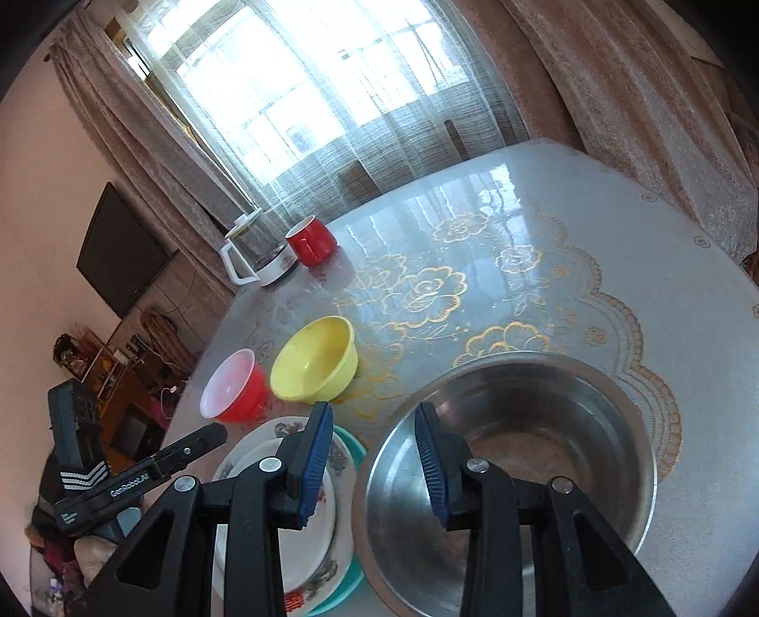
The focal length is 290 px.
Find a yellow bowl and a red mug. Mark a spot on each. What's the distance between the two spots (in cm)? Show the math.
Yellow bowl: pixel (317, 363), depth ≈ 36.4 cm
Red mug: pixel (309, 238), depth ≈ 56.1 cm
Offset in the image plane ≈ 23.5 cm
Depth offset = 56.1 − 36.4 = 19.7 cm
Straight-line distance = √(offset in the image plane² + depth offset²) = √(23.5² + 19.7²) = 30.7 cm
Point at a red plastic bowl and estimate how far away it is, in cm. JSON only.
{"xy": [238, 373], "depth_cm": 40.4}
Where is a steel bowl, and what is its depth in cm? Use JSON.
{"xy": [544, 416], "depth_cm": 16.6}
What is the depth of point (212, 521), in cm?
6.1
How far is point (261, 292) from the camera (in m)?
0.696
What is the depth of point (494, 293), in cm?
29.4
